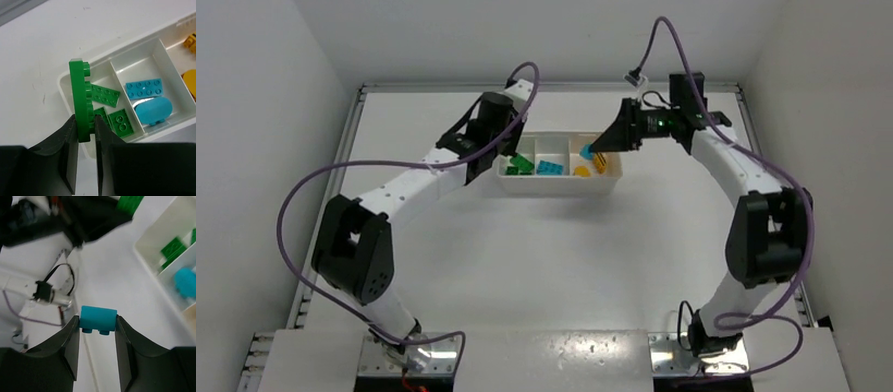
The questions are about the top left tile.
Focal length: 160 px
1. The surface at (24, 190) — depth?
Somewhere near 1.6 inches.
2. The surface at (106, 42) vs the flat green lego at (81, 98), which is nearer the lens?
The flat green lego at (81, 98) is closer to the camera.
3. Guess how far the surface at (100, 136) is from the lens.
Somewhere near 3.6 inches.
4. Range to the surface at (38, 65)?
14.0 inches from the camera.
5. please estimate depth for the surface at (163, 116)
That's 10.6 inches.
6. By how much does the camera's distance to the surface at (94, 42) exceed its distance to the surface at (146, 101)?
Around 2.6 inches deeper.
